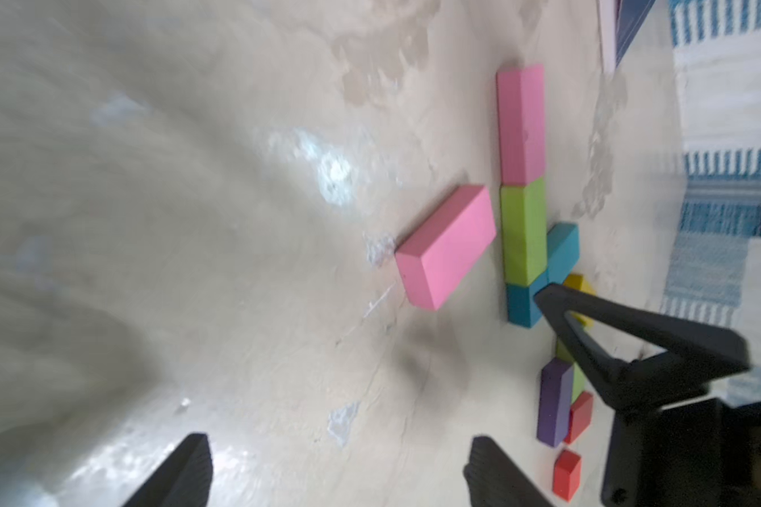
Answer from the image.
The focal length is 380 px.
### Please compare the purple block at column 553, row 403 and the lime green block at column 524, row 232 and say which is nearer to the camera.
lime green block

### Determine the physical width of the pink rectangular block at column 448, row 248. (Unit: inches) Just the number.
1.3

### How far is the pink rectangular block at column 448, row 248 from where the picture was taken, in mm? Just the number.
168

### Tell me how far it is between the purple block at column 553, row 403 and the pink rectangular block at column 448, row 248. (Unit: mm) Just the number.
209

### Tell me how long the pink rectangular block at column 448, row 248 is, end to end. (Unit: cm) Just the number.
6.3

